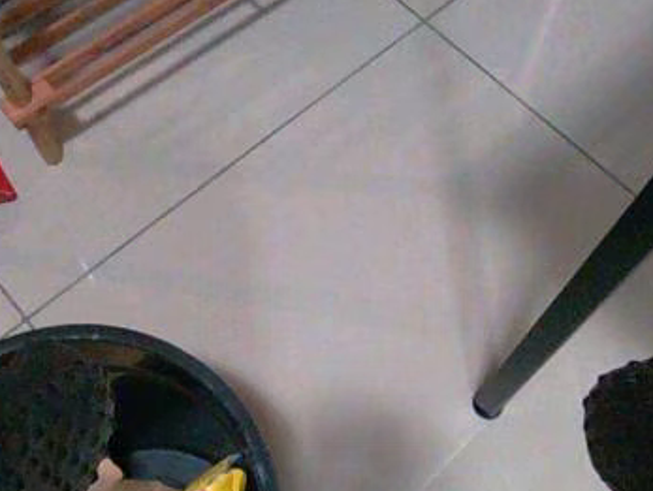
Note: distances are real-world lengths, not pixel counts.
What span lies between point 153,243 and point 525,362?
0.39m

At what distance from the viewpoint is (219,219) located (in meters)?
0.76

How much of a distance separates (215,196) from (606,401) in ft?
2.28

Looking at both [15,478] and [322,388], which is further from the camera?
[322,388]

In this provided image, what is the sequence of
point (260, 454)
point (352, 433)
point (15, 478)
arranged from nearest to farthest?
point (15, 478) → point (260, 454) → point (352, 433)

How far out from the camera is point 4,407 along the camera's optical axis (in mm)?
77

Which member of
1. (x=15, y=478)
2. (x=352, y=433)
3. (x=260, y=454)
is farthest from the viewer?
(x=352, y=433)

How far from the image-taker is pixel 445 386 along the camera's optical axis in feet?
2.25

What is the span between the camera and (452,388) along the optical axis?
0.68 meters

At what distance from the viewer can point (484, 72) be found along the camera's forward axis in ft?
2.73

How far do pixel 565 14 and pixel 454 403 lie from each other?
46.4cm

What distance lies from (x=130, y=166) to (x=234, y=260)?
15.7 cm

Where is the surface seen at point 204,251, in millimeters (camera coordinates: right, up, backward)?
(-123, -6, -747)

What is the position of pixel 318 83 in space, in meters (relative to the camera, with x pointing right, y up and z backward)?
(-0.010, 0.173, -0.830)

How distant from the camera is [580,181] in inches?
30.54

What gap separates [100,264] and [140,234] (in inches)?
1.95

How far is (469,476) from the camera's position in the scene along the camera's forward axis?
2.136ft

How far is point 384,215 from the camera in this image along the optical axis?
29.98 inches

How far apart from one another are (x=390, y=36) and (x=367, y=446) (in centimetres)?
45.3

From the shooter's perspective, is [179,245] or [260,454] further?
[179,245]

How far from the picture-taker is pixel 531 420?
67.2cm

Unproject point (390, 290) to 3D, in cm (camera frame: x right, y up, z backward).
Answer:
(6.0, -4.4, -72.6)
